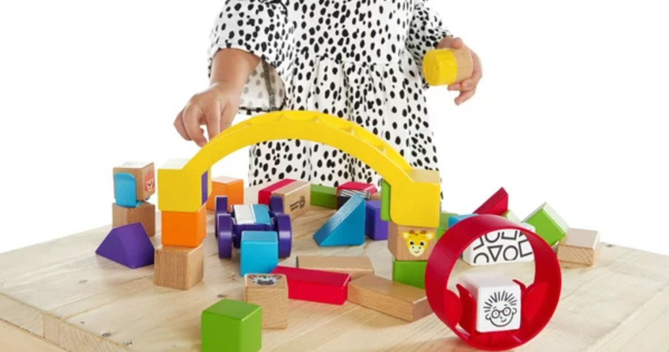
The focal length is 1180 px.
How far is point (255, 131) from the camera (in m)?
1.01
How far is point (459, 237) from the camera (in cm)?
92.0
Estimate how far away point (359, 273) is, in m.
1.04
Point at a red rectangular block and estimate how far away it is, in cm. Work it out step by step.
Pixel: (315, 285)
Opposite edges: (272, 273), (347, 292)
Size in the image = √((347 − 272)² + (292 − 273)²) = 77 px
True size ≈ 6.6 cm
Distance from the camera = focal length × true size / size in the image = 1180 × 6.6 / 77 = 101.1 cm
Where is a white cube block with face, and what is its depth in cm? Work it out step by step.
Pixel: (494, 301)
Opposite edges: (476, 273), (512, 329)
Size in the image = √((512 − 476)² + (329 − 273)²) = 67 px
True size ≈ 5.2 cm
Distance from the camera = focal length × true size / size in the image = 1180 × 5.2 / 67 = 91.6 cm
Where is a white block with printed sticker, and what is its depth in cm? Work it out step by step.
Pixel: (499, 248)
Opposite edges: (462, 253), (530, 245)
Size in the image = √((530 − 462)² + (253 − 245)²) = 68 px
True size ≈ 6.5 cm
Distance from the camera = focal length × true size / size in the image = 1180 × 6.5 / 68 = 112.8 cm
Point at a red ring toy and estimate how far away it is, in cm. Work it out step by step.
Pixel: (466, 303)
Opposite edges: (427, 260), (554, 310)
Size in the image = √((554 − 427)² + (310 − 260)²) = 136 px
True size ≈ 10.8 cm
Distance from the camera = focal length × true size / size in the image = 1180 × 10.8 / 136 = 93.7 cm
